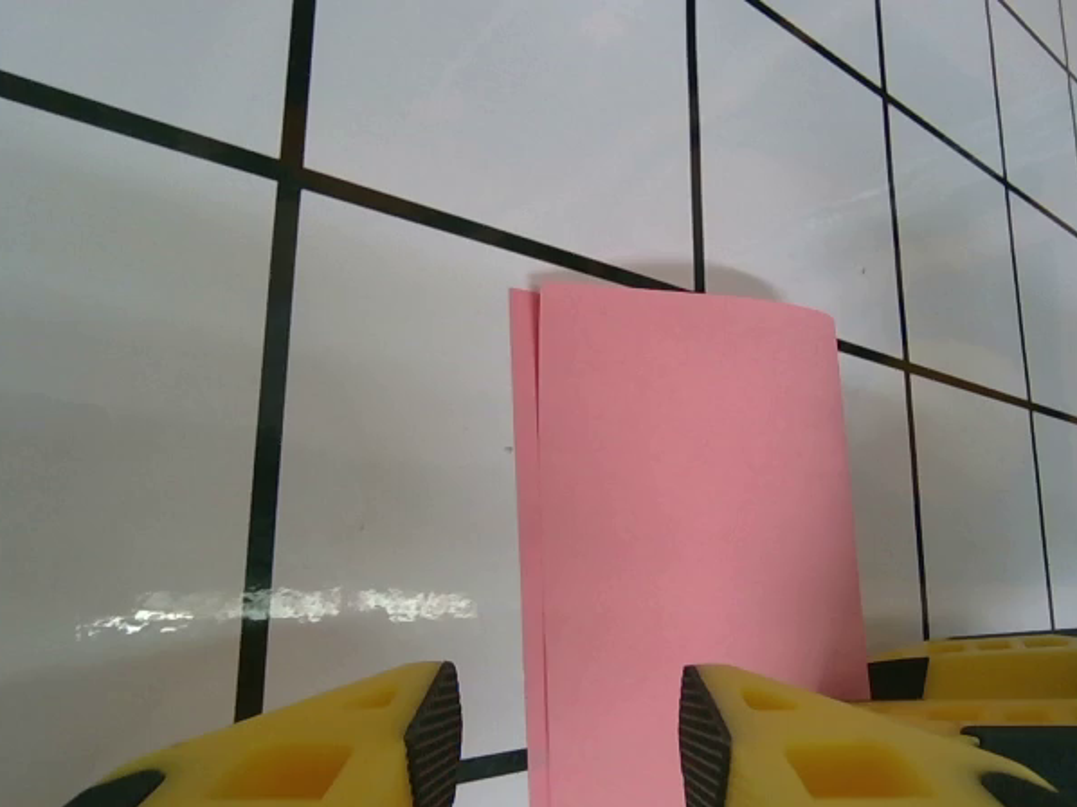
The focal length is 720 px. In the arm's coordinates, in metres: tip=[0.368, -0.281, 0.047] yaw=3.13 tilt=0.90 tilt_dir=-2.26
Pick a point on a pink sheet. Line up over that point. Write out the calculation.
Pink sheet: at (685, 499)
Spot straight below the gripper: (433, 667)
Gap right in the picture ≈ 0.063 m
Gap up in the picture ≈ 0.033 m
Picture right, in the arm's axes = (cos(yaw), sin(yaw)) = (cos(3.13), sin(3.13)) = (-1.000, 0.012)
Picture up, in the arm's axes = (-sin(yaw), cos(yaw)) = (-0.012, -1.000)
Move = gap right × picture right + gap up × picture up = 0.063 × (-1.000, 0.012) + 0.033 × (-0.012, -1.000) = (-0.063, -0.032) m
Target = tip + move = (0.368, -0.281) + (-0.063, -0.032) = (0.305, -0.313) m
Length of the move = √((-0.063)² + (-0.032)²) = 0.071 m
Lined up already (within 0.02 m)? 0.071 ≥ 0.02, so no
